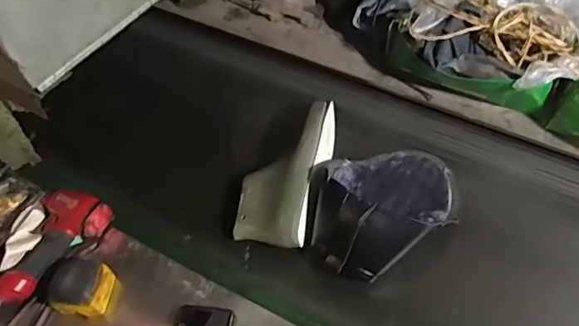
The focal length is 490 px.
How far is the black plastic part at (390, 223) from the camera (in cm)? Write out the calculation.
Edges: (312, 219), (458, 219)
Physical size ~ 22.3 cm
Size in pixels = 458 - 312 = 146 px
Depth = focal length * physical size / size in pixels = 490 * 22.3 / 146 = 74.8 cm
